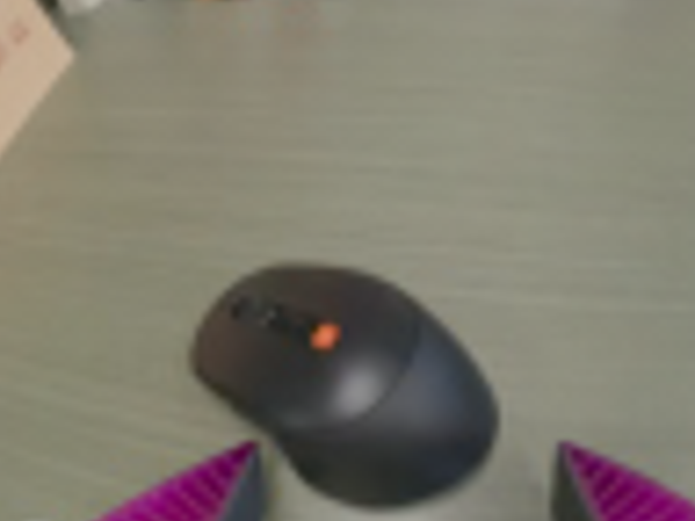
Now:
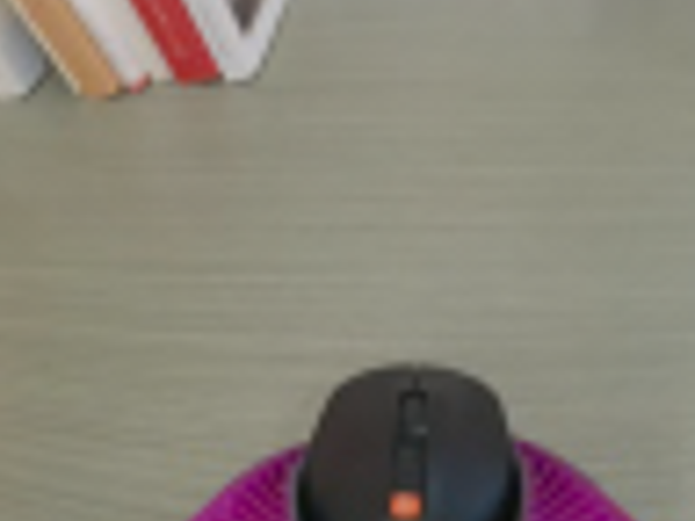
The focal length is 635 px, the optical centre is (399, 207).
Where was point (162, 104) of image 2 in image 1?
[261, 9]
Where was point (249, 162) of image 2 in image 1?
[338, 45]
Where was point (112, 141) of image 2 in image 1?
[220, 27]
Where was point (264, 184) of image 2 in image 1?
[349, 59]
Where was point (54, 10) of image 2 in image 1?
out of view
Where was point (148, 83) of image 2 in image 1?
out of view
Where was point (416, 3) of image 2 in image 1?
out of view
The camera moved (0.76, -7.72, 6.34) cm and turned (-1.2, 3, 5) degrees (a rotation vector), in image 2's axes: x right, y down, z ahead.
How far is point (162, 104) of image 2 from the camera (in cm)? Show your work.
In image 1: (261, 9)
Lens distortion: too large to triangulate
Depth by eye: about 32.8 cm
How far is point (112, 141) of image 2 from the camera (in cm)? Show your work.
In image 1: (220, 27)
Lens distortion: too large to triangulate
Depth by eye: about 31.2 cm
